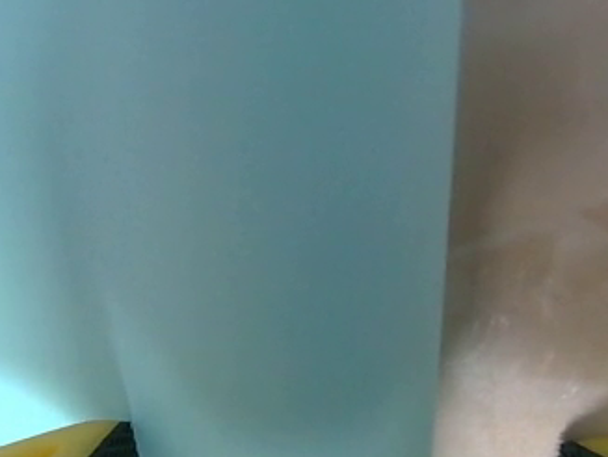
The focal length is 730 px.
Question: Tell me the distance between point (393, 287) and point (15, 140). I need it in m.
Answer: 0.048

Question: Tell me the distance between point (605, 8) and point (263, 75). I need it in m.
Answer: 0.034

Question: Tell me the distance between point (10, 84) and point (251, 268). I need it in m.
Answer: 0.035

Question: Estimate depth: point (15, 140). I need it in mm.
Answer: 88

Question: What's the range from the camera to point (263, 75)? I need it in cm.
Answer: 7.6

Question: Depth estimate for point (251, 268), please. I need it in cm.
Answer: 8.8

